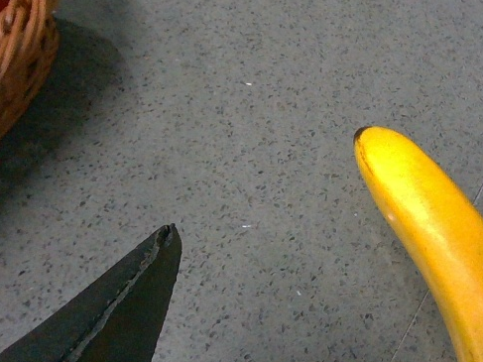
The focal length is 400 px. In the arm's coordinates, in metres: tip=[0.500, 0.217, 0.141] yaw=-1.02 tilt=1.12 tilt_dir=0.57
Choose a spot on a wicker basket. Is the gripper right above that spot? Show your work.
Wicker basket: at (30, 30)
Spot straight below the gripper: (316, 312)
Offset right in the image ≈ -0.141 m
Offset up in the image ≈ 0.115 m
Image right, in the arm's axes = (cos(yaw), sin(yaw)) = (cos(-1.02), sin(-1.02)) = (0.523, -0.852)
Image up, in the arm's axes = (-sin(yaw), cos(yaw)) = (0.852, 0.523)
Move = offset right × image right + offset up × image up = -0.141 × (0.523, -0.852) + 0.115 × (0.852, 0.523) = (0.024, 0.180) m
New position = tip + move = (0.500, 0.217) + (0.024, 0.180) = (0.524, 0.397) m
Length of the move = √(0.024² + 0.180²) = 0.182 m
Lined up (within 0.02 m)? 0.182 ≥ 0.02, so no
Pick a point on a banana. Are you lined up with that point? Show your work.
Banana: at (448, 240)
Spot straight below the gripper: (316, 312)
Offset right in the image ≈ 0.054 m
Offset up in the image ≈ 0.022 m
Image right, in the arm's axes = (cos(yaw), sin(yaw)) = (cos(-1.02), sin(-1.02)) = (0.523, -0.852)
Image up, in the arm's axes = (-sin(yaw), cos(yaw)) = (0.852, 0.523)
Move = offset right × image right + offset up × image up = 0.054 × (0.523, -0.852) + 0.022 × (0.852, 0.523) = (0.047, -0.035) m
New position = tip + move = (0.500, 0.217) + (0.047, -0.035) = (0.547, 0.182) m
Length of the move = √(0.047² + (-0.035)²) = 0.059 m
Lined up (within 0.02 m)? 0.059 ≥ 0.02, so no
